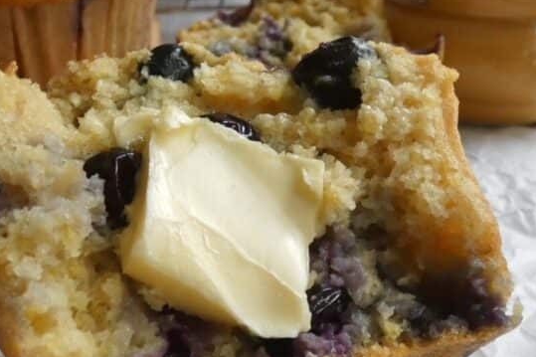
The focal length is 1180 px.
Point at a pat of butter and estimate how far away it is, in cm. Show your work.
Pixel: (224, 228)
Endpoints: (157, 125), (297, 333)
Size in the image = sqrt((297 - 157)**2 + (333 - 125)**2) = 251 px
Physical size ~ 3.5 cm
Depth = focal length * physical size / size in the image = 1180 * 3.5 / 251 = 16.5 cm
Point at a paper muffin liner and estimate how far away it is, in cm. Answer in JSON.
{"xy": [5, 40], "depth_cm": 25.8}
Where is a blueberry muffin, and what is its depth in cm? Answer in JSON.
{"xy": [211, 249], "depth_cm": 16.0}
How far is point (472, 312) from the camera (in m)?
0.168
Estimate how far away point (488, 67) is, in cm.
30.1
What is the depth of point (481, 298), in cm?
16.8
